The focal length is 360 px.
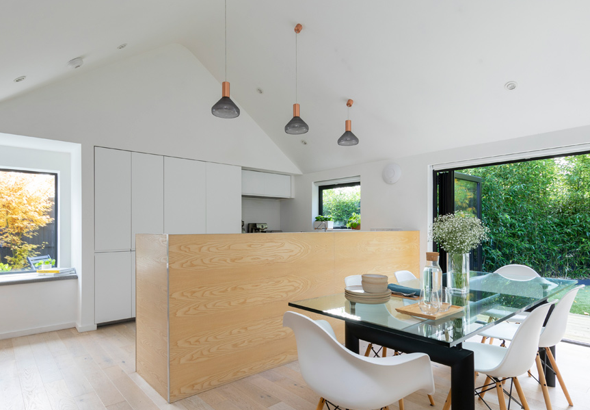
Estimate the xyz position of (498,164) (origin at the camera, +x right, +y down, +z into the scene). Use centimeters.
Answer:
(228, -42, 429)

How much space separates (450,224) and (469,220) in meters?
0.12

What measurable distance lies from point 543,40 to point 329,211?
3.62 m

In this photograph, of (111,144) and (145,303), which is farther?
(111,144)

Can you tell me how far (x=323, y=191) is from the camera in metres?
6.22

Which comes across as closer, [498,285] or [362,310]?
[362,310]

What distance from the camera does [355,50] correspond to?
3774 millimetres

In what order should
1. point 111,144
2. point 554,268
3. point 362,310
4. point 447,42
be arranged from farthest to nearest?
1. point 554,268
2. point 111,144
3. point 447,42
4. point 362,310

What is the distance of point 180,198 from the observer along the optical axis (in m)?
4.63

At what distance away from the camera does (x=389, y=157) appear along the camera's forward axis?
201 inches

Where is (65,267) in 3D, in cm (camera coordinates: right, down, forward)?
(-296, 82, 451)

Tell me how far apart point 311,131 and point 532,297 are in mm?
3588

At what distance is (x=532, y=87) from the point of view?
3.42 m

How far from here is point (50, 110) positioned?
3786mm

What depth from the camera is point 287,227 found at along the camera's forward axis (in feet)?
21.4

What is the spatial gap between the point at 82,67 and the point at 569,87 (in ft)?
14.5

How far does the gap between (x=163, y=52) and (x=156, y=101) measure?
606 mm

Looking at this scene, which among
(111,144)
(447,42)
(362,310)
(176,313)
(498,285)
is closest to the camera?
(362,310)

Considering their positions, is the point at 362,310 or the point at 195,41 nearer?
the point at 362,310

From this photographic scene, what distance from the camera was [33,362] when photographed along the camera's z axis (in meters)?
2.87

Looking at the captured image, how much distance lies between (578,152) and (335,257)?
254cm

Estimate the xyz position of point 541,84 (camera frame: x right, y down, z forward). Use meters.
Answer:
(2.12, -1.00, 3.36)

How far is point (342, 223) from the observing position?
5.78 m
